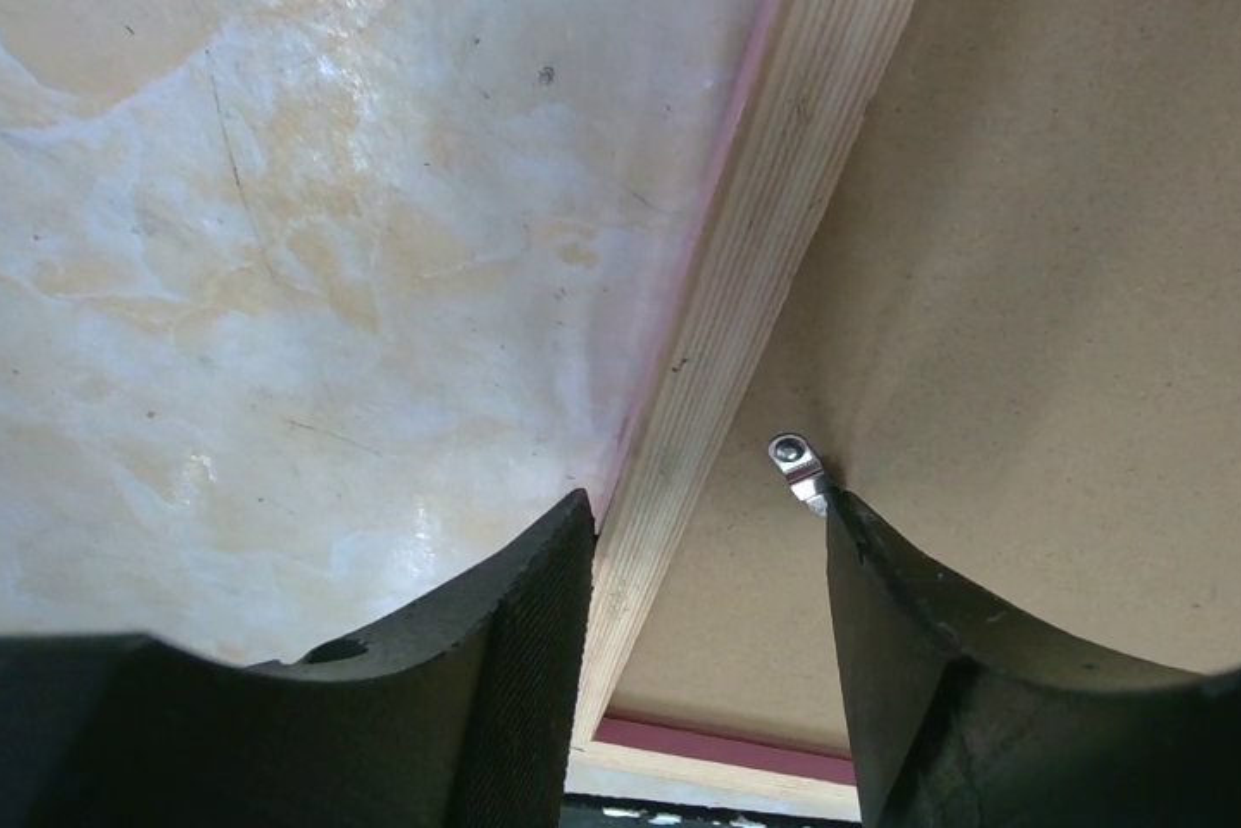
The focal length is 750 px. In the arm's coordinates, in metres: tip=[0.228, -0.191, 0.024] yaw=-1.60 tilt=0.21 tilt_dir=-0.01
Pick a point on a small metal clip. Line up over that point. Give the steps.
Small metal clip: at (788, 449)
Spot straight below the gripper: (712, 485)
Offset right in the image ≈ 0.016 m
Offset up in the image ≈ 0.009 m
Image right, in the arm's axes = (cos(yaw), sin(yaw)) = (cos(-1.60), sin(-1.60)) = (-0.029, -1.000)
Image up, in the arm's axes = (-sin(yaw), cos(yaw)) = (1.000, -0.029)
Move = offset right * image right + offset up * image up = 0.016 * (-0.029, -1.000) + 0.009 * (1.000, -0.029) = (0.009, -0.016) m
Target = tip + move = (0.228, -0.191) + (0.009, -0.016) = (0.237, -0.207) m
Distance to move = sqrt(0.009^2 + (-0.016)^2) = 0.018 m
Lined up before moving (within 0.02 m)? 0.018 < 0.02, so yes
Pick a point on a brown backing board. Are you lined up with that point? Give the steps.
Brown backing board: at (1098, 357)
Spot straight below the gripper: (712, 485)
Offset right in the image ≈ 0.069 m
Offset up in the image ≈ 0.034 m
Image right, in the arm's axes = (cos(yaw), sin(yaw)) = (cos(-1.60), sin(-1.60)) = (-0.029, -1.000)
Image up, in the arm's axes = (-sin(yaw), cos(yaw)) = (1.000, -0.029)
Move = offset right * image right + offset up * image up = 0.069 * (-0.029, -1.000) + 0.034 * (1.000, -0.029) = (0.032, -0.070) m
Target = tip + move = (0.228, -0.191) + (0.032, -0.070) = (0.260, -0.261) m
Distance to move = sqrt(0.032^2 + (-0.070)^2) = 0.077 m
Lined up (within 0.02 m)? 0.077 >= 0.02, so no
